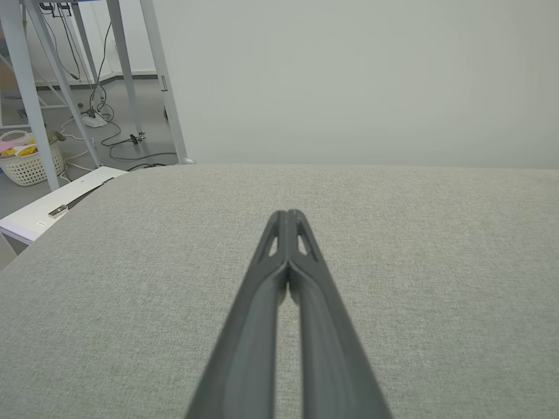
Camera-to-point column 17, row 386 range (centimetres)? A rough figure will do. 20 cm
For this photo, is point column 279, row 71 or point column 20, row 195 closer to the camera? point column 279, row 71
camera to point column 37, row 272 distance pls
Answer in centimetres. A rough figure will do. 30 cm
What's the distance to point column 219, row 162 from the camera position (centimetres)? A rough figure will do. 77 cm
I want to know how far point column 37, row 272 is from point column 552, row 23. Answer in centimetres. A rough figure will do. 88 cm
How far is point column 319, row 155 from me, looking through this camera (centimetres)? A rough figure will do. 71 cm
